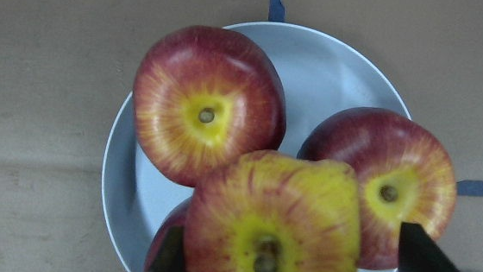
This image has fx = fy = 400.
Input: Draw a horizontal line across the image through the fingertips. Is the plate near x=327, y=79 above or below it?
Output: Above
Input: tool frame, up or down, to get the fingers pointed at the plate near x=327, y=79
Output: Up
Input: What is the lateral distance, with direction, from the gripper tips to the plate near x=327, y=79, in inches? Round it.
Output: Right by 1 inch
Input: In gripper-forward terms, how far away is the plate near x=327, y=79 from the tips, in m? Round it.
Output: Approximately 0.10 meters
